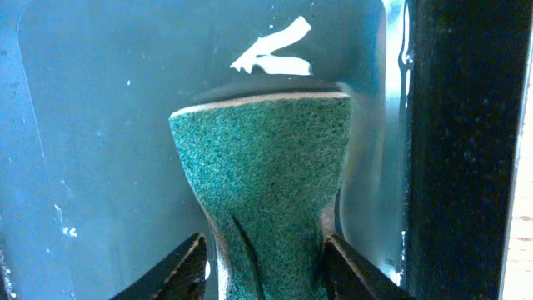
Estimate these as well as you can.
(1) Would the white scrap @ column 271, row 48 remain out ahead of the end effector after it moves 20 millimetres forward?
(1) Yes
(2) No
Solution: 1
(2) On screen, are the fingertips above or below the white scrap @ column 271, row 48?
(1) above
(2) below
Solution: 2
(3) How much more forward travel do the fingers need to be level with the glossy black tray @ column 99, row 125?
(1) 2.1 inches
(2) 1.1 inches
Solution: 2
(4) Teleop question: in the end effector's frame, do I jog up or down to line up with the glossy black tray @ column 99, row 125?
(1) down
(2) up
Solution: 2
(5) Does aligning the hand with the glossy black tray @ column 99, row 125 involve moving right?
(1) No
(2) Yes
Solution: 1
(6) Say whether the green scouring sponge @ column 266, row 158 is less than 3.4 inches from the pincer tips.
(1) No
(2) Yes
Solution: 2
